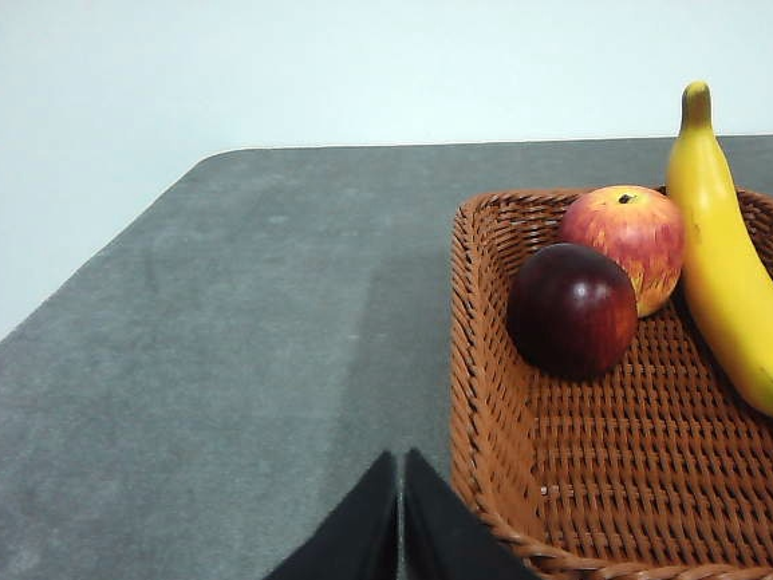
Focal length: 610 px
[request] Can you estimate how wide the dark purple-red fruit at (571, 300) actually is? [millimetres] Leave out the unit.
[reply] 63
